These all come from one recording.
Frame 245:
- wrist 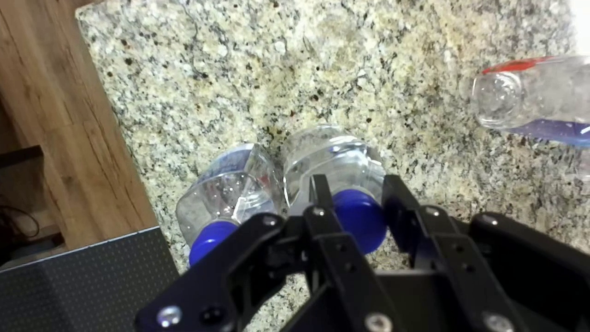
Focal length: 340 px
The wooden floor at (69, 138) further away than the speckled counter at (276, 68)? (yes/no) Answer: Yes.
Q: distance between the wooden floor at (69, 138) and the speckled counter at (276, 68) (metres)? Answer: 1.124 meters.
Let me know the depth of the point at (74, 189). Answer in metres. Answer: 1.204 meters.
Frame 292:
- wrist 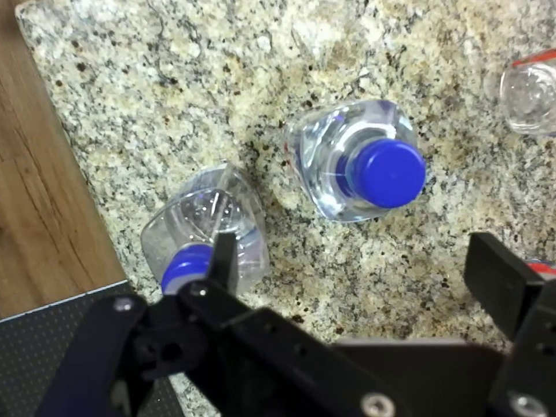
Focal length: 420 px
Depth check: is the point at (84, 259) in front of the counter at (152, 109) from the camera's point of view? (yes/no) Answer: No.
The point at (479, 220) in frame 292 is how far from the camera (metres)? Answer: 0.382 meters.
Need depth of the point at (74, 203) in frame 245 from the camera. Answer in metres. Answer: 1.216 meters.
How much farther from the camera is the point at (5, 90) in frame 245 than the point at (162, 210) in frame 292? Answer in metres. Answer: 0.873 meters.
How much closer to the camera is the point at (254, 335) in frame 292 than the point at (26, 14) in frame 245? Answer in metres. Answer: 0.971 meters.
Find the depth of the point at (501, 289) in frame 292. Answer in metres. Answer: 0.136 meters.
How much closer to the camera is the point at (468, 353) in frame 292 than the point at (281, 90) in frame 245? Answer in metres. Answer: 0.242 meters.
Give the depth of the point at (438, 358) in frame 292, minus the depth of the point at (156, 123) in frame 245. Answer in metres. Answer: -0.244 meters.
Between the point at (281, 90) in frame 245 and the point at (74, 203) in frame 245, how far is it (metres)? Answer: 1.199 meters.
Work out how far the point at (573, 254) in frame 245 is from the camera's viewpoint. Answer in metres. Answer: 0.101 meters.
